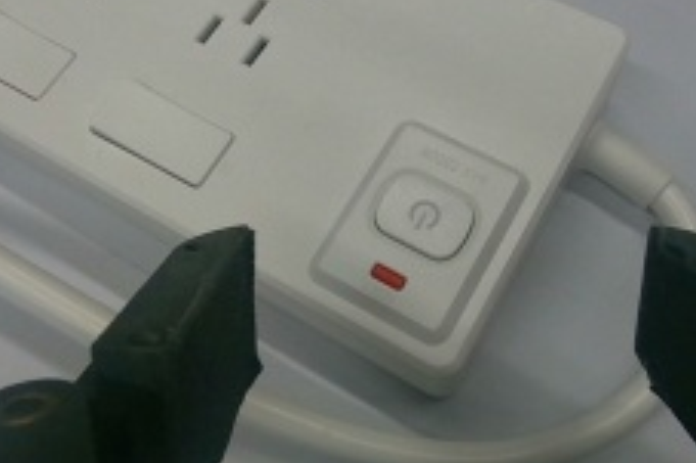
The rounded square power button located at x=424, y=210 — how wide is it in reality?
0.7 inches
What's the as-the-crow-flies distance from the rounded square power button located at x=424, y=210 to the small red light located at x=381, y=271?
0.6 inches
